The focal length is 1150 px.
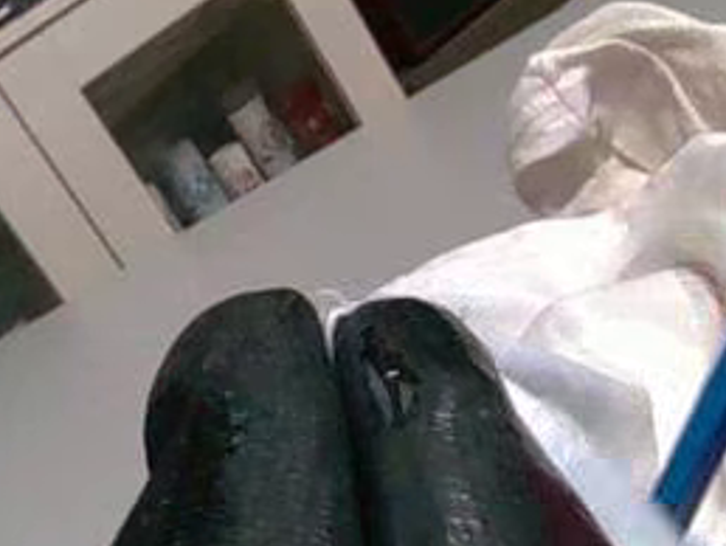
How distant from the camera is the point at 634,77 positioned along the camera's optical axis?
1.270 feet

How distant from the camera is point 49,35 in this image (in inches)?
40.20

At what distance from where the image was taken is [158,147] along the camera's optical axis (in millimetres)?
1153

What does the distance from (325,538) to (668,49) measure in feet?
1.094

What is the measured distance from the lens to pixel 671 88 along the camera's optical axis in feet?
1.230

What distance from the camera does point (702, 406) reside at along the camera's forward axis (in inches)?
4.86

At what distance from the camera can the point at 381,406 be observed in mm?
78

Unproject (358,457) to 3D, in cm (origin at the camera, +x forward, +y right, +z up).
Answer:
(7.6, 0.0, -1.2)

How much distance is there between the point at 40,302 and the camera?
1022mm

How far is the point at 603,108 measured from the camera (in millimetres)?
394

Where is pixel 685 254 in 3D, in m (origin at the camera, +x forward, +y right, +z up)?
(0.208, 0.056, 0.003)

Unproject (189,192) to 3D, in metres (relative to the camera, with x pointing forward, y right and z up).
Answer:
(1.183, -0.184, 0.083)

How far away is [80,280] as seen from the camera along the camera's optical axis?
1030 mm
